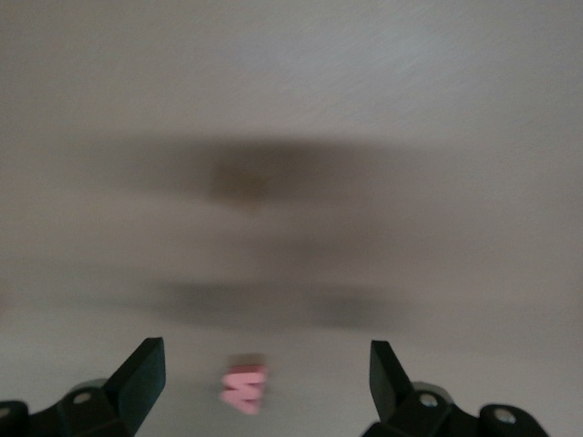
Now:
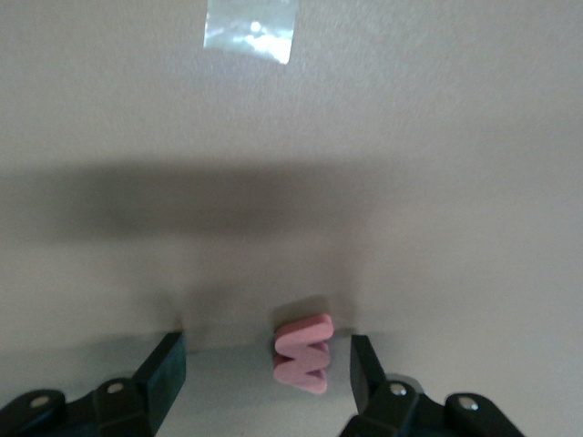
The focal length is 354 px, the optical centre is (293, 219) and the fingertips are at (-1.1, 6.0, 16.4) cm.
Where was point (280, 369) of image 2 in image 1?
[224, 393]
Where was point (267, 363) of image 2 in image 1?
[218, 387]
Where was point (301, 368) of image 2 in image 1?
[239, 396]
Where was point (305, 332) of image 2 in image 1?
[246, 375]
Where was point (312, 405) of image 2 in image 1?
[244, 420]
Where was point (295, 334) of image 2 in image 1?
[238, 375]
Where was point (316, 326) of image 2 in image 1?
[254, 373]
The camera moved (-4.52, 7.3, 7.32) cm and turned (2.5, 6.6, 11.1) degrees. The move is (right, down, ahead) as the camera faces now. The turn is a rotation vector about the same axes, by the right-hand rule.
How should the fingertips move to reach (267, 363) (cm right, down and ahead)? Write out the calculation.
In image 1: (218, 387)
Lens distortion: small
Corrected for the turn = (218, 387) rotated by (-2.5, -6.6, -11.1) degrees = (210, 427)
Parallax in y = 427 - 363 = 64 px
Pixels from centre = 427 - 219 = 208 px
Depth = (focal length * move down - pixels from centre * move ahead) / parallax = (354 * 7.3 - 208 * 7.32) / 64 = (2584.2 - 1522.56) / 64 = 1061.64 / 64 = 16.6 cm
Right of the camera = (x - centre x) * depth / focal length = (267 - 293) * 16.6 / 354 = -1.2 cm
Down from the camera = (y - centre y) * depth / focal length = (363 - 219) * 16.6 / 354 = 6.8 cm
Offset = (right, down, depth) - fingertips = (-1.2, 6.8, 16.6) - (-1.1, 6.0, 16.4) = (-0.1, 0.8, 0.2) cm
Between the fingers? yes
